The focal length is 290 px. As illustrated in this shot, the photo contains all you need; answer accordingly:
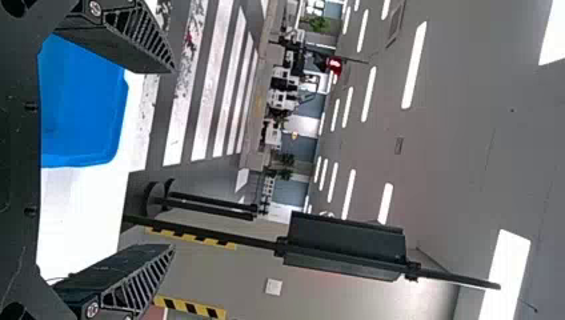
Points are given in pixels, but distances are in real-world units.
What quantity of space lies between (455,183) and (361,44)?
6.186m

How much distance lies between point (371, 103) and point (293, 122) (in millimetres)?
5437

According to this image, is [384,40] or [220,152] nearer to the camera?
[220,152]

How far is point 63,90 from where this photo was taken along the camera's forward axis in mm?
372

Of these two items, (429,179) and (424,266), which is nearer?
(424,266)

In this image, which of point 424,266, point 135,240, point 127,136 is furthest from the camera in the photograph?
point 424,266

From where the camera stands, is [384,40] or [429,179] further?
[384,40]

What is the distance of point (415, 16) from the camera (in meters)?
4.409

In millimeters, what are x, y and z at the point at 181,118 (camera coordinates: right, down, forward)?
(-950, -379, 2702)

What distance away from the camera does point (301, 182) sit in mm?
11231

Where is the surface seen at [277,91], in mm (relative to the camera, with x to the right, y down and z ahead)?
(-156, -1950, 8397)

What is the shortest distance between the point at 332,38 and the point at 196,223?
32.333ft

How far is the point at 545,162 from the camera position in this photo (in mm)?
1785

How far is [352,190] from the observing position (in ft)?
20.240

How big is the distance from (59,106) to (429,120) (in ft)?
11.936

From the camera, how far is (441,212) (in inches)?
110.41

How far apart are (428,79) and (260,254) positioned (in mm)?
2949

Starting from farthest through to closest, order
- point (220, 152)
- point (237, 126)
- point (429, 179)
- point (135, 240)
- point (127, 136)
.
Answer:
point (237, 126) → point (220, 152) → point (429, 179) → point (135, 240) → point (127, 136)

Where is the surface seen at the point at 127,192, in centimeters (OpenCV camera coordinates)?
(-107.1, 23.6, 197.1)

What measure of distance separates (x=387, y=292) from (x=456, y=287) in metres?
0.571

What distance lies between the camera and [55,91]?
14.57 inches

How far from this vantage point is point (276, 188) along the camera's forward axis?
36.834 ft

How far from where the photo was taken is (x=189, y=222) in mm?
2475
